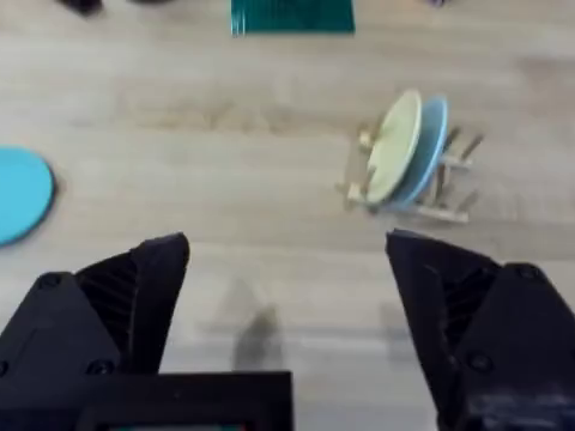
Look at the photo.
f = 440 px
From where this photo was taken, how far away is the dish rack seen at <434, 198>? Round it.
Answer: 19 inches
From where this photo was taken, how far away is the surface at <203, 290>? Round it.
Answer: 17 inches
From where this photo was taken, how far away is the surface at <383, 49>? Round it.
Answer: 22 inches
From where this photo was taken, how far away is the surface at <509, 82>? Round it.
Answer: 22 inches
From where this photo was taken, how far away is the surface at <425, 170>? Round it.
Answer: 15 inches
From where this photo was taken, how far away is the surface at <113, 144>? Round it.
Answer: 19 inches
